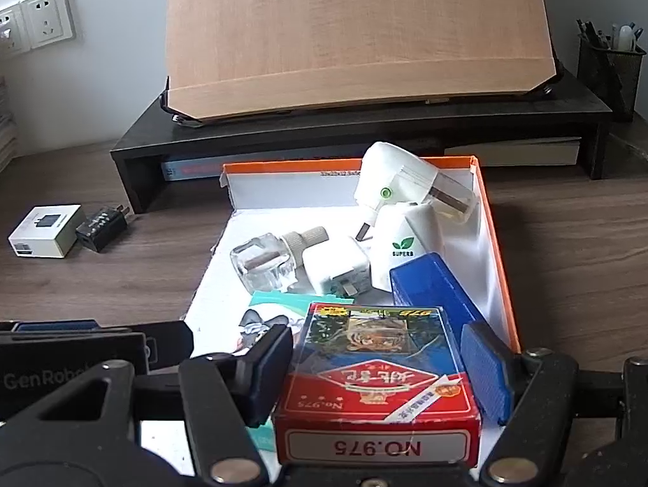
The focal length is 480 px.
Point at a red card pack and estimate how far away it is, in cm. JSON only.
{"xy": [376, 386], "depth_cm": 11.5}
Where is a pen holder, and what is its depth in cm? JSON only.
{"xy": [610, 72], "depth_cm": 52.3}
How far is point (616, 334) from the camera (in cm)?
29.3
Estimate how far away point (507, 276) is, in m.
0.352
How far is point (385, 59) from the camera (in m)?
0.436
